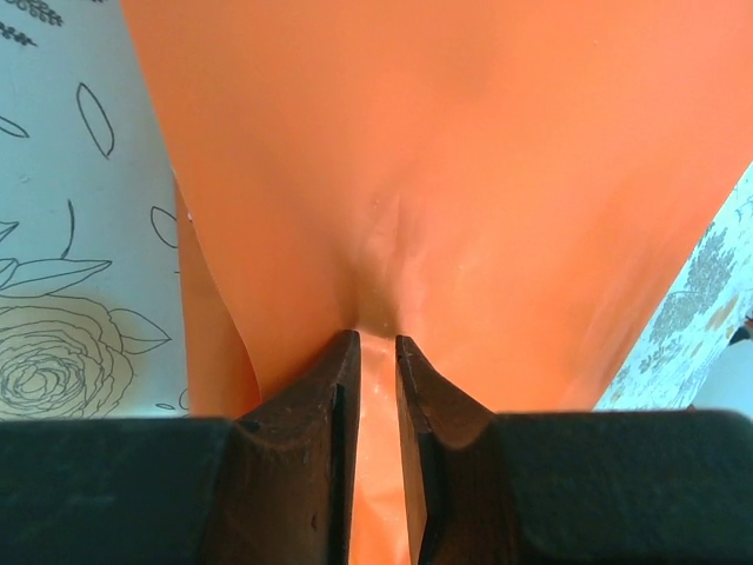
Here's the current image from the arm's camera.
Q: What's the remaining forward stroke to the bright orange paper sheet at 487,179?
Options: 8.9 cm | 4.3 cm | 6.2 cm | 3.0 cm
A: 4.3 cm
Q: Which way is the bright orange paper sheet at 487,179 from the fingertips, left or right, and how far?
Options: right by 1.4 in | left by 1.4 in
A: right by 1.4 in
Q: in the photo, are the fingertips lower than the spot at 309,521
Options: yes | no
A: no
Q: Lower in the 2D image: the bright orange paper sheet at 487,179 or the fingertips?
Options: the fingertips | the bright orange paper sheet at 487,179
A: the fingertips
